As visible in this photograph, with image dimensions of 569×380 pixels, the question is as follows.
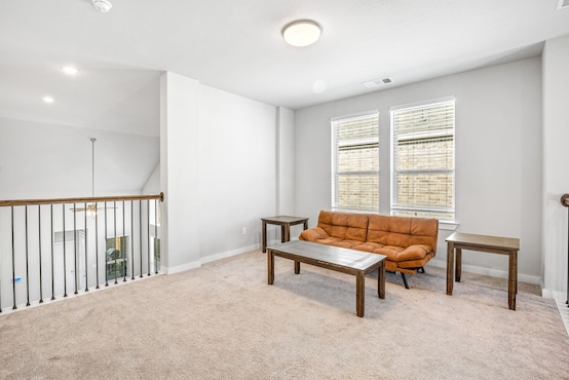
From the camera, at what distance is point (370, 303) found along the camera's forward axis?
2921mm

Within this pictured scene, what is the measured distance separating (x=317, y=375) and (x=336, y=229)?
277 centimetres

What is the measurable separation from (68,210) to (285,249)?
21.6 ft

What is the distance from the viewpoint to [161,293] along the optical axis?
3.10m

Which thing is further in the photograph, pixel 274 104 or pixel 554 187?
pixel 274 104

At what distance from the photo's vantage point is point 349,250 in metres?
3.34

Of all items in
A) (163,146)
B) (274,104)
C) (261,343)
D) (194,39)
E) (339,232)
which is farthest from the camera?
(274,104)

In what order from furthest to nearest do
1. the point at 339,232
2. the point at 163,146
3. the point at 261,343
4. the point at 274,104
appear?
the point at 274,104 > the point at 339,232 > the point at 163,146 > the point at 261,343

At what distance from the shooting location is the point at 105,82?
388 centimetres

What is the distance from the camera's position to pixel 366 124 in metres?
4.88

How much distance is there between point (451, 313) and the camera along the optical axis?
2.75 m

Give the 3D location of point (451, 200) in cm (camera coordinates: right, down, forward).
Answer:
(235, 15, 414)

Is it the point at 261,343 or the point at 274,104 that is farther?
the point at 274,104

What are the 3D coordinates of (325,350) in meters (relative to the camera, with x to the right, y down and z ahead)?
(0.29, 1.18, 2.11)

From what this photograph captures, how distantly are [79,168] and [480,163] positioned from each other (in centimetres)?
747

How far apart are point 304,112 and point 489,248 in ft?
12.8

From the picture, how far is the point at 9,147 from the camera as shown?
16.2 feet

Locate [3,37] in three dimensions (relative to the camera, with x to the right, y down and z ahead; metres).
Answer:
(-2.79, -1.51, 2.59)

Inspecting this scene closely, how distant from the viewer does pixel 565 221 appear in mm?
3082

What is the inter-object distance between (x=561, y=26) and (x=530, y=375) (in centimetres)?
313

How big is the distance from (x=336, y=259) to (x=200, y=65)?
2876 millimetres

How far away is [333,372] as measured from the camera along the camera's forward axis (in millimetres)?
1875

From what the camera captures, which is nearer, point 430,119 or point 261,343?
point 261,343
